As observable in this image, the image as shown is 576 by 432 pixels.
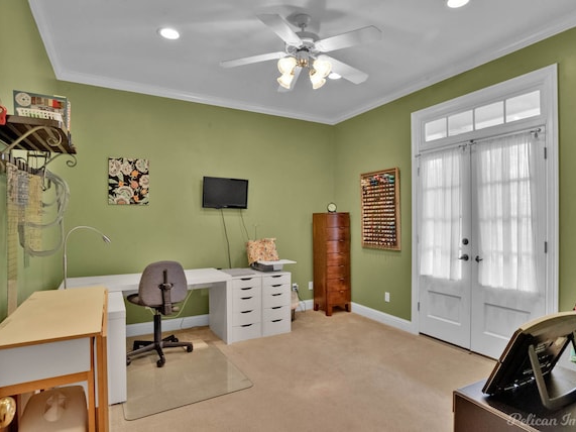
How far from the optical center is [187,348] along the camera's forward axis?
11.2 ft

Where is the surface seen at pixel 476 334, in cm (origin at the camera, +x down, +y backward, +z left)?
(114, -326, -181)

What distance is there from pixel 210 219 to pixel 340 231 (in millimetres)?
1754

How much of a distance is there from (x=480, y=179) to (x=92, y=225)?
13.0 feet

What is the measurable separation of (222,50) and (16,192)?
205cm

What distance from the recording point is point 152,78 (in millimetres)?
3688

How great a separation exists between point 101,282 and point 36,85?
5.75 ft

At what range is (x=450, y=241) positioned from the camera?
11.4 feet

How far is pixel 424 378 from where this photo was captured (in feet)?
9.28

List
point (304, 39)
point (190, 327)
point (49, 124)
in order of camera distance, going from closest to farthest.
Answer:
point (49, 124)
point (304, 39)
point (190, 327)

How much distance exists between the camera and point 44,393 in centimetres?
161

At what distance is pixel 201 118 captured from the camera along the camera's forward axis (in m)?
4.25

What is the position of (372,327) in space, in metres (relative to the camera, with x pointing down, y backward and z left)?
(1.34, -4.11, -1.02)

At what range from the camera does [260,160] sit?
4651mm

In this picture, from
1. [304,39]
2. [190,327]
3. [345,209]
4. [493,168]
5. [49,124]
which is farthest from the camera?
[345,209]

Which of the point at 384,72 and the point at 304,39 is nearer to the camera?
the point at 304,39

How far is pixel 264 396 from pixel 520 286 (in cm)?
231

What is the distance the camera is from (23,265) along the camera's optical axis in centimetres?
211

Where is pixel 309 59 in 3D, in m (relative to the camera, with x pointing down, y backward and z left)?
(-1.26, -2.76, -0.17)

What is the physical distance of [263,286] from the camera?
3.91m

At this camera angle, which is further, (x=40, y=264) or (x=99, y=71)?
(x=99, y=71)

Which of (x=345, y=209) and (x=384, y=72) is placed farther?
(x=345, y=209)

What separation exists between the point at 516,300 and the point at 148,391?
313cm
